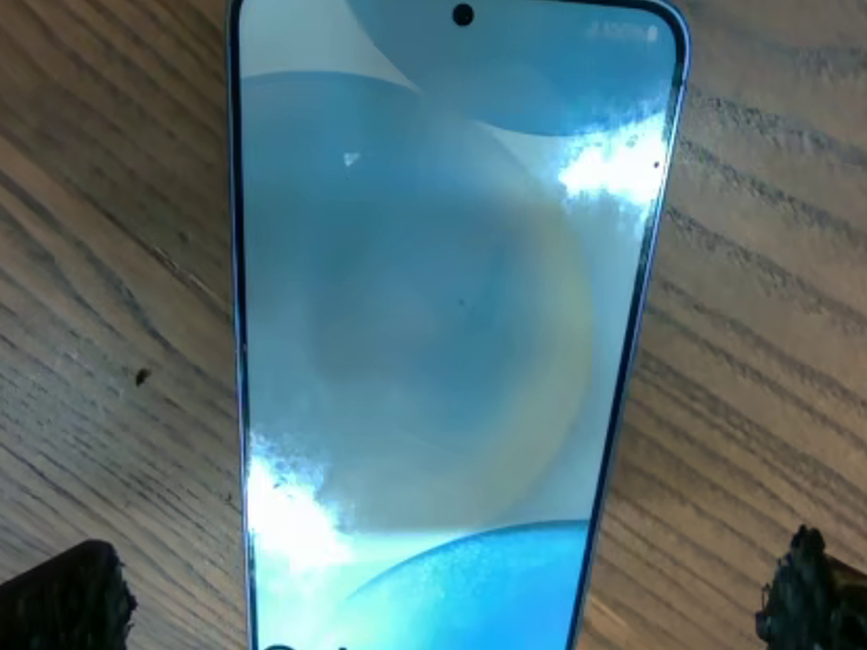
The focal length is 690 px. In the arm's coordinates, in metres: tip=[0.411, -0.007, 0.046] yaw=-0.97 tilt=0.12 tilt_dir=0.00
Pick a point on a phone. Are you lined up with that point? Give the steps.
Phone: pixel (454, 107)
Going straight down, the gripper lands at: (440, 437)
Gap right in the image ≈ 0.003 m
Gap up in the image ≈ 0.062 m
Image right, in the arm's axes = (cos(yaw), sin(yaw)) = (cos(-0.97), sin(-0.97)) = (0.565, -0.825)
Image up, in the arm's axes = (-sin(yaw), cos(yaw)) = (0.825, 0.565)
Move = gap right × image right + gap up × image up = 0.003 × (0.565, -0.825) + 0.062 × (0.825, 0.565) = (0.053, 0.033) m
Target = tip + move = (0.411, -0.007) + (0.053, 0.033) = (0.464, 0.026) m
Length of the move = √(0.053² + 0.033²) = 0.062 m
Lined up (within 0.02 m)? 0.062 ≥ 0.02, so no
